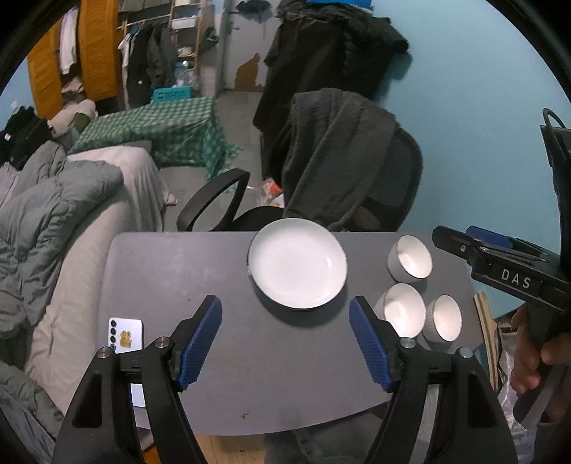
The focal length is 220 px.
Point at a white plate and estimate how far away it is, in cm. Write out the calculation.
Location: (297, 264)
Opposite edges: (251, 241), (344, 286)
Span in pixels = sqrt((344 - 251)**2 + (286 - 241)**2) = 103 px
Real span ~ 17.3 cm
Distance = focal length * real span / span in pixels = 220 * 17.3 / 103 = 37.0 cm
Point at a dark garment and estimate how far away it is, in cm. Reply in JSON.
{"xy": [343, 154], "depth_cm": 52.9}
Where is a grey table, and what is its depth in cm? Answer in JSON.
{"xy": [171, 271], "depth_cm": 34.7}
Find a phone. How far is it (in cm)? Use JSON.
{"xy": [125, 336], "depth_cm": 26.3}
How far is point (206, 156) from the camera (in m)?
1.239
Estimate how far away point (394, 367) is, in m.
0.063
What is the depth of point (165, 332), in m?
0.293
